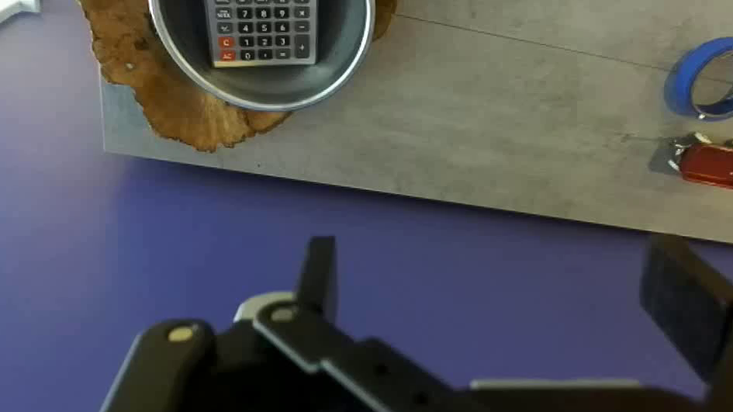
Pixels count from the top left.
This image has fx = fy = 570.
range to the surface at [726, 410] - 7.9 centimeters
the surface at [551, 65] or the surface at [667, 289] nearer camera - The surface at [667, 289]
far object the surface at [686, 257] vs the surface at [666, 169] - The surface at [666, 169]
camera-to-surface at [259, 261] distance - 61.4 centimeters
